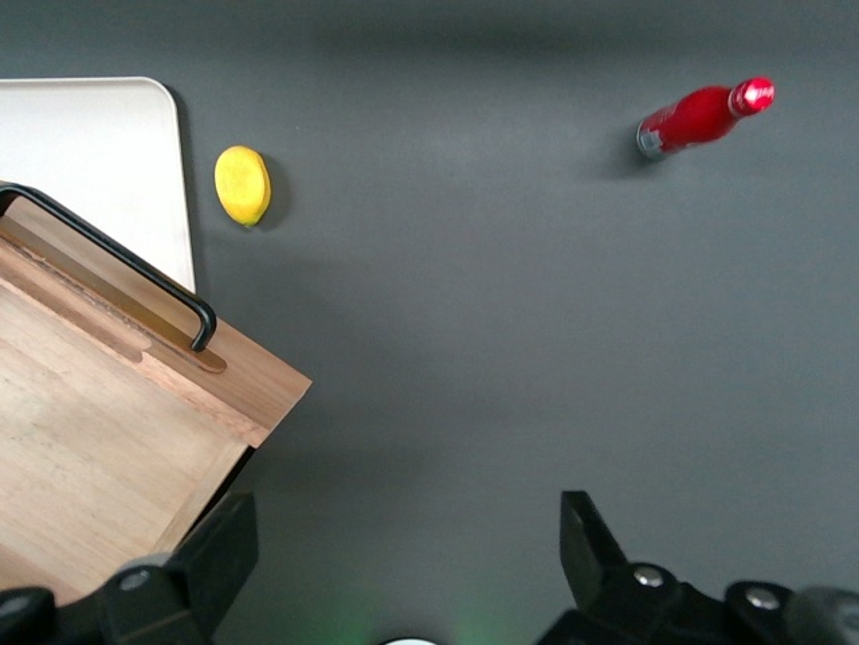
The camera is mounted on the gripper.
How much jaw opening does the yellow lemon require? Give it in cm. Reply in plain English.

roughly 6cm

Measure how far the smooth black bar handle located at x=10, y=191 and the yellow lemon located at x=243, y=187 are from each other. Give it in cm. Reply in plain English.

29cm

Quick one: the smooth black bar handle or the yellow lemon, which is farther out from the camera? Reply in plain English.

The farther one is the yellow lemon.

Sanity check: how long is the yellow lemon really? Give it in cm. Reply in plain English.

Around 8cm, longest side.

